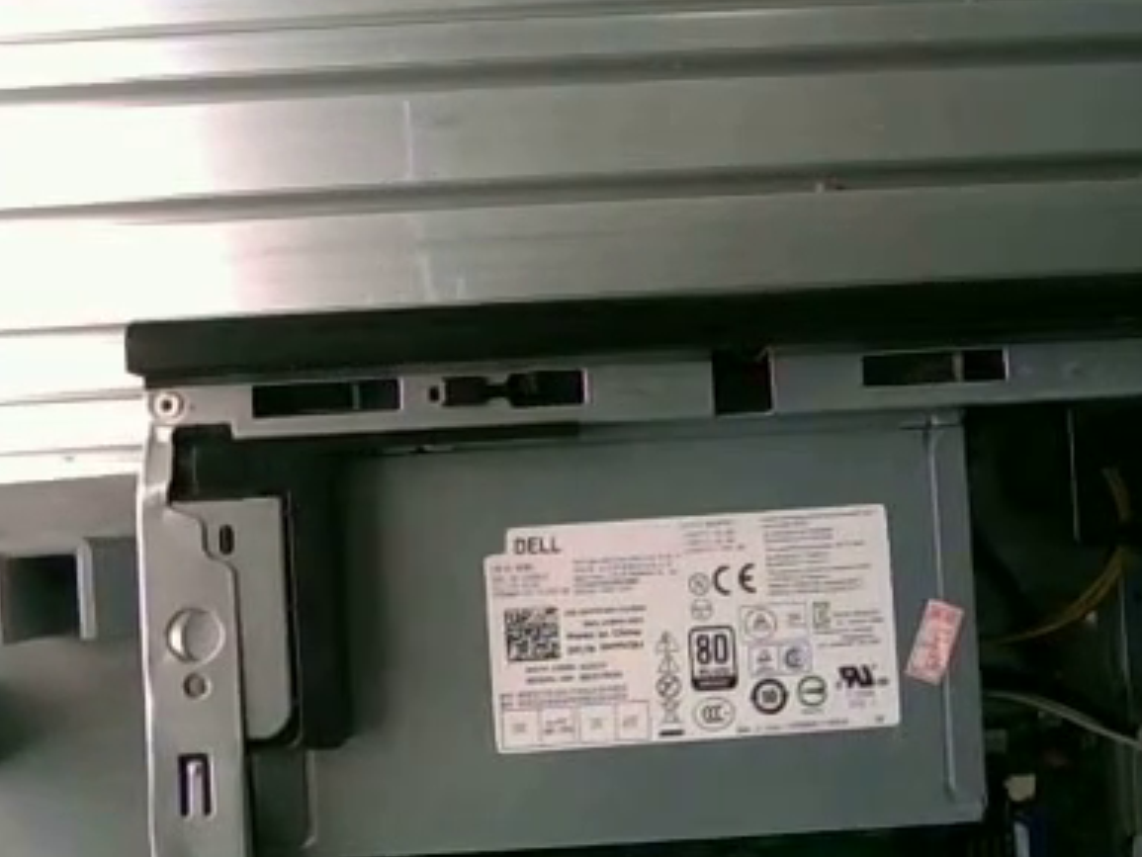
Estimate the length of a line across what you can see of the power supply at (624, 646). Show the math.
Real size ≈ 7.7 cm
Edges: (613, 433), (635, 841)
Apparent size = √((635 - 613)² + (841 - 433)²) = 409 px
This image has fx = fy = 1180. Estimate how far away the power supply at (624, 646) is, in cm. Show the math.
Depth = focal length · real size / apparent size = 1180 · 7.7 / 409 = 22.2 cm
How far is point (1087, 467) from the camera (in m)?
0.231
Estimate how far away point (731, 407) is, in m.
0.216
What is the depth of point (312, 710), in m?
0.212
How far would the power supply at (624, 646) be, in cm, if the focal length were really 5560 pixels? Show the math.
Depth = focal length · real size / apparent size = 5560 · 7.7 / 409 = 104.7 cm
